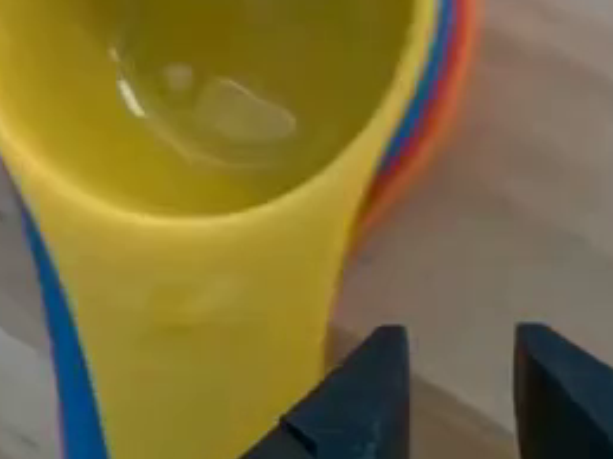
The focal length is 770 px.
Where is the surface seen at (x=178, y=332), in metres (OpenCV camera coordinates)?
(-0.018, 0.015, 0.115)

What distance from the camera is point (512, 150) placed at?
0.532 feet

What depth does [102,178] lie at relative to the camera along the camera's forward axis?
12.8 cm

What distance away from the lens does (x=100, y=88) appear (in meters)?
0.150

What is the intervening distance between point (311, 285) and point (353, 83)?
2.51 inches

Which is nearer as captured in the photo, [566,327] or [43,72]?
[43,72]

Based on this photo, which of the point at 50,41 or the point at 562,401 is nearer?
the point at 562,401

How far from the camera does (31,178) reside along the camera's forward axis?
119 millimetres

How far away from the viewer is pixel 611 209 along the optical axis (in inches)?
6.20

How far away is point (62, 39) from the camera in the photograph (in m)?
0.142

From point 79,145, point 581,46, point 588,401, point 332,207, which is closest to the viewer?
point 588,401

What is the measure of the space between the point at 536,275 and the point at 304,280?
7.2 centimetres

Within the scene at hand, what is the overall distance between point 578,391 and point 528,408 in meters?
0.014

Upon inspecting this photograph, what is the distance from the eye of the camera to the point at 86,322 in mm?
119

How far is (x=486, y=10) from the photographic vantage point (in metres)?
0.163

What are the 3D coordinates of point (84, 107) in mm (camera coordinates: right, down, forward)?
(-39, -22, 143)

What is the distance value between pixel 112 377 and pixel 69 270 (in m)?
0.017

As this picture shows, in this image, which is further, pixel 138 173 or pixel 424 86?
pixel 138 173

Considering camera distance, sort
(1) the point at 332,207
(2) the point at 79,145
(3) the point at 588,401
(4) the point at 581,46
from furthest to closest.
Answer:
(4) the point at 581,46
(2) the point at 79,145
(1) the point at 332,207
(3) the point at 588,401

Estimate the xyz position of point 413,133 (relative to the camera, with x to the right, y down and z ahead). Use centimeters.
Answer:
(1.6, -1.4, 11.2)

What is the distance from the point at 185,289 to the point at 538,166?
8.5 cm

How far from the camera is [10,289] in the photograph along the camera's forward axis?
0.193 m

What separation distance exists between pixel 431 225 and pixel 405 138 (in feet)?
0.194
